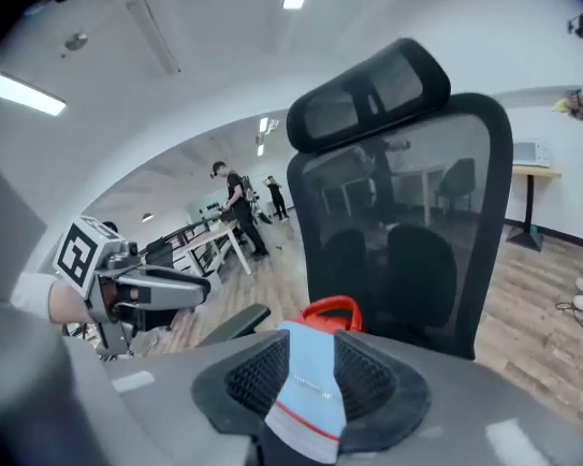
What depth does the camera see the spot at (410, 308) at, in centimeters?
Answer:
Roughly 25.9 cm.
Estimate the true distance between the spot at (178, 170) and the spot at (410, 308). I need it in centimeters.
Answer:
649.4 cm
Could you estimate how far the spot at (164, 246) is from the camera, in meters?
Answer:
2.101 m.
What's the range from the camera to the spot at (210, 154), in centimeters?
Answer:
Looks like 485.2 cm.
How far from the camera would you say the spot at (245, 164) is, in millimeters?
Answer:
About 5498 mm from the camera.
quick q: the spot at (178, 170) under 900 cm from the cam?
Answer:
Yep.
